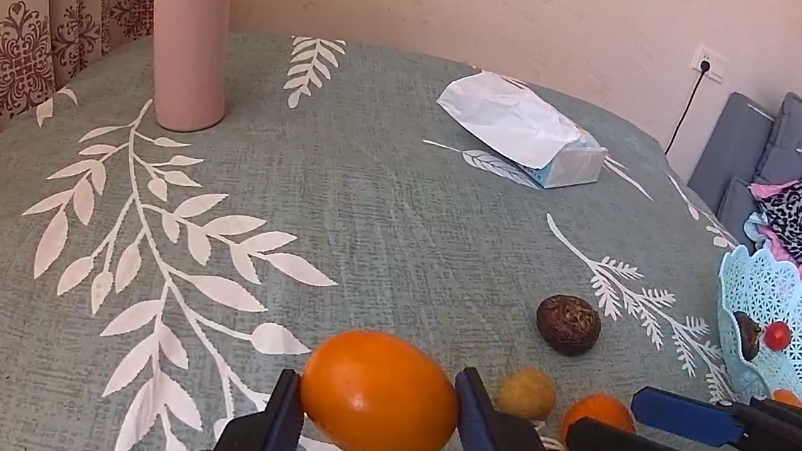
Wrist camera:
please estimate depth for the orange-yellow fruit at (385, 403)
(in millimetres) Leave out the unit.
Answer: 104
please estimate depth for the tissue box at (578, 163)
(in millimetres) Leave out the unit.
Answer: 372
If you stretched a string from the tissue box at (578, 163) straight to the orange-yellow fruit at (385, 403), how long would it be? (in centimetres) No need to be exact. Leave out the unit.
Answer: 35
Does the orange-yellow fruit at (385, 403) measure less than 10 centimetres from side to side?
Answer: yes
